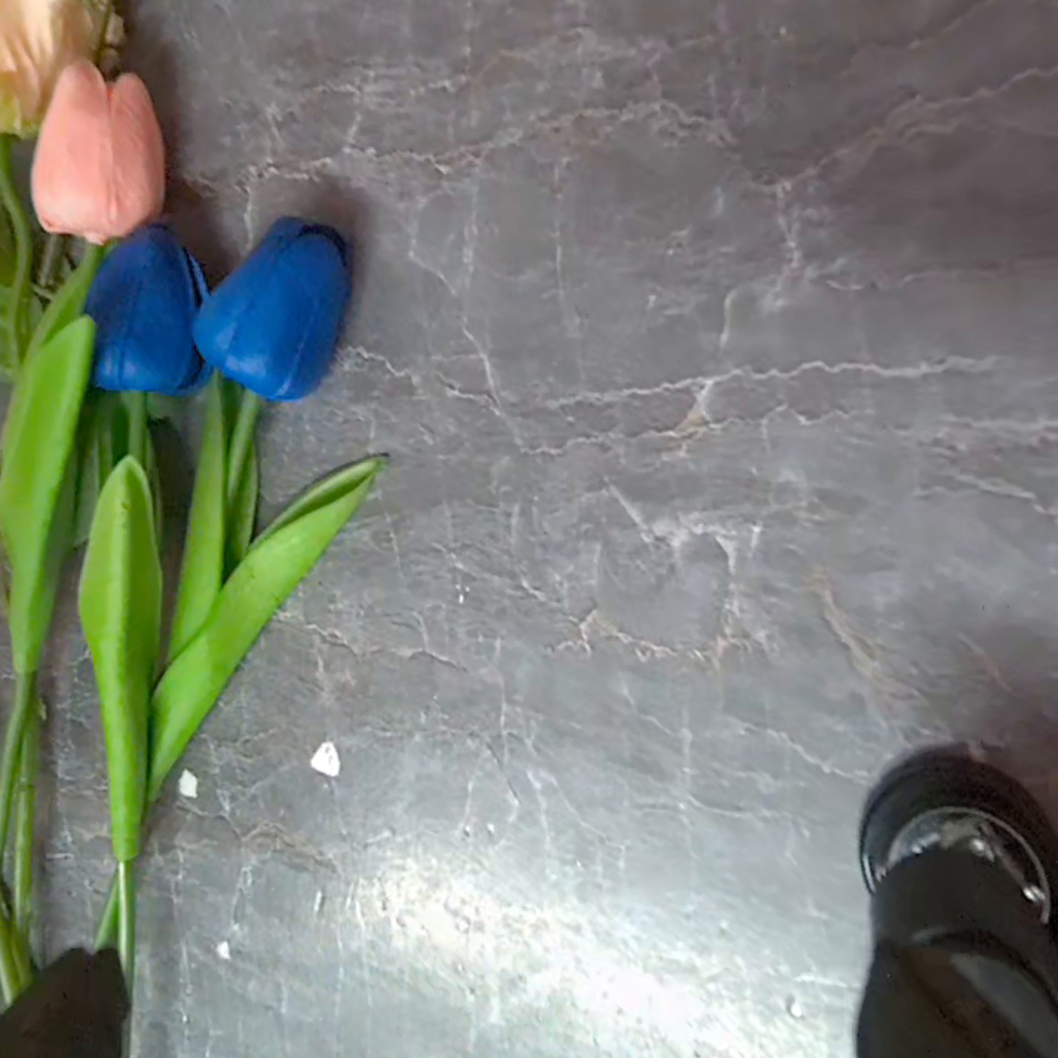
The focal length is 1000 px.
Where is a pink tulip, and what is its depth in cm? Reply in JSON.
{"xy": [98, 155], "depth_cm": 26.8}
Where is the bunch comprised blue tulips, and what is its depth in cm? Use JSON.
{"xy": [278, 310], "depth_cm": 24.5}
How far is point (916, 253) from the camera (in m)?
0.211
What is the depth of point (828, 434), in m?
0.218
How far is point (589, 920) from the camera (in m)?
0.238
